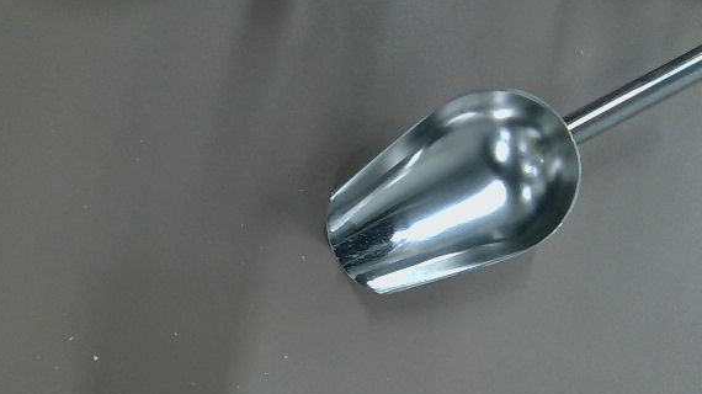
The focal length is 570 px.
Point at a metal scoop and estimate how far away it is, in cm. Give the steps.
Location: (476, 186)
Edge pixels: (500, 91), (543, 239)
Apparent size = √((543 - 500)² + (239 - 91)²) = 154 px
Actual size ≈ 8.9 cm
Depth = focal length × actual size / apparent size = 570 × 8.9 / 154 = 32.9 cm
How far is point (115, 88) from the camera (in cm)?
36.4
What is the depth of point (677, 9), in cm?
37.2
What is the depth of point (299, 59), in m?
0.367
